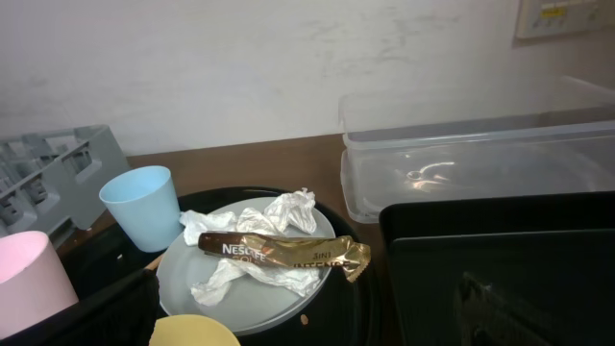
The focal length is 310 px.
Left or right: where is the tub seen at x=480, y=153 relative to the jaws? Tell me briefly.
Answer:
The tub seen at x=480, y=153 lies to the gripper's right.
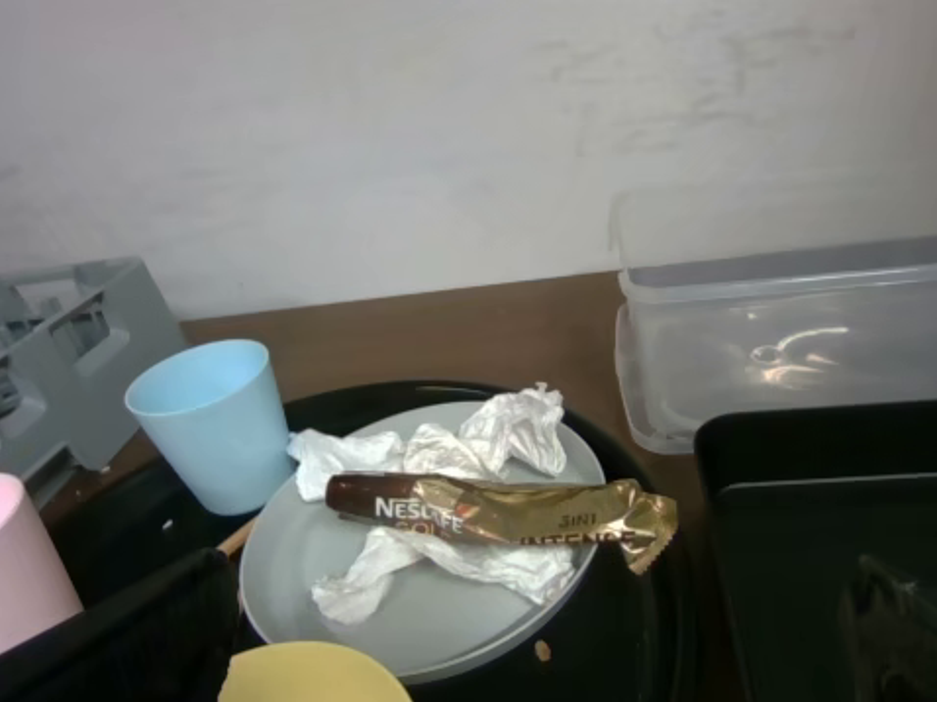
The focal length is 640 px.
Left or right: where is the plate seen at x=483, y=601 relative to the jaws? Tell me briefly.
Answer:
The plate seen at x=483, y=601 lies to the gripper's left.
